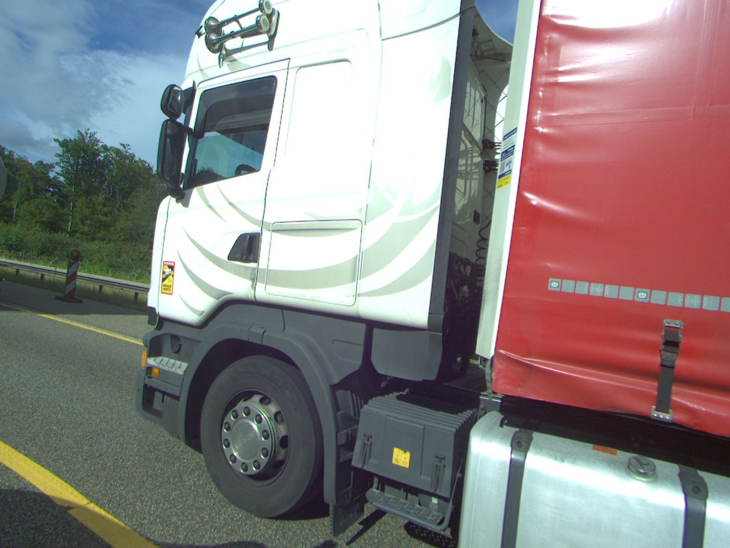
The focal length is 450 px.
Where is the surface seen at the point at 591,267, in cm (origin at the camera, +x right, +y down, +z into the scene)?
(116, -3, 238)

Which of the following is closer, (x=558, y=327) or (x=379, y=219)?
(x=558, y=327)

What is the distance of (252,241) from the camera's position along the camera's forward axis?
293 cm

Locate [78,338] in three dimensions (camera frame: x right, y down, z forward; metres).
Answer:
(-5.01, 1.07, 7.56)

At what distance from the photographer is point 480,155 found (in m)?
2.22

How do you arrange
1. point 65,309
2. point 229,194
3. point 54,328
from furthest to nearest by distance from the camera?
point 65,309 → point 54,328 → point 229,194

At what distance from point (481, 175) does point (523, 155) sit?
0.21 metres

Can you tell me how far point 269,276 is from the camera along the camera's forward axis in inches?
111

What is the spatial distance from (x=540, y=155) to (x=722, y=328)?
3.56 feet

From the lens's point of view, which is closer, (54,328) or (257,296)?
(257,296)

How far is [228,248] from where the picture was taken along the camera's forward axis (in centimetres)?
301

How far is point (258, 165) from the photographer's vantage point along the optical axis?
2.88m

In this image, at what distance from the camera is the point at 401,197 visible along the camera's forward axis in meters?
2.45

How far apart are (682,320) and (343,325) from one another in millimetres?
1650

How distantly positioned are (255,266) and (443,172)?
4.31 ft

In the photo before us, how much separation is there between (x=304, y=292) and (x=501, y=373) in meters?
2.34

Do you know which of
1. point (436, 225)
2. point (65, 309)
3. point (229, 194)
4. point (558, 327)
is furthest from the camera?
point (65, 309)

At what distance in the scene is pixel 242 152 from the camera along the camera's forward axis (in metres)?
2.79

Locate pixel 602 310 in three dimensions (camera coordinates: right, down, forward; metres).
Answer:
(1.19, 0.18, 2.34)

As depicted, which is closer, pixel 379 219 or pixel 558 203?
pixel 558 203

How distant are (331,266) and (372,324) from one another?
42 centimetres

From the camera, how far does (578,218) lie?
6.61 ft

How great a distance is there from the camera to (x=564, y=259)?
235 centimetres
